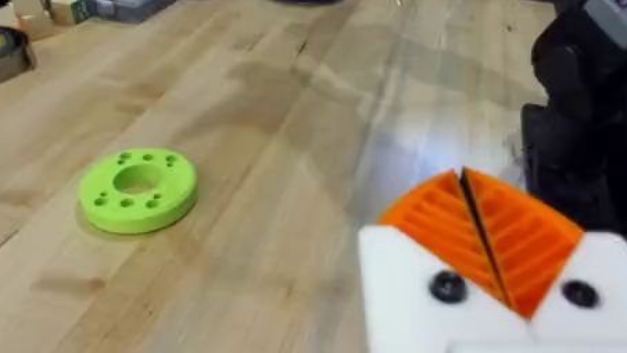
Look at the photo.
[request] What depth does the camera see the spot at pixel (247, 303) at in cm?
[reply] 34.4 cm
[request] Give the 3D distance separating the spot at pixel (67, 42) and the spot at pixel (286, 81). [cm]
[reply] 28.1 cm
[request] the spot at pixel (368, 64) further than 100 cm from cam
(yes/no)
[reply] No
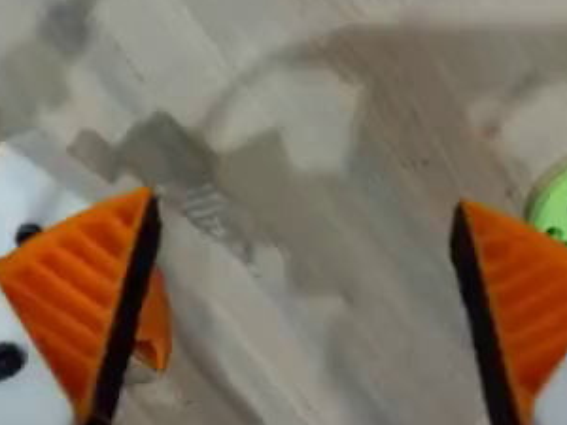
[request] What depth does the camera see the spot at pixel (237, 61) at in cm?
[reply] 39.5 cm
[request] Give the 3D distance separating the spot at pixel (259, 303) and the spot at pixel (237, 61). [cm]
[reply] 14.8 cm
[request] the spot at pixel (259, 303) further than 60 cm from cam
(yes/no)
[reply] No
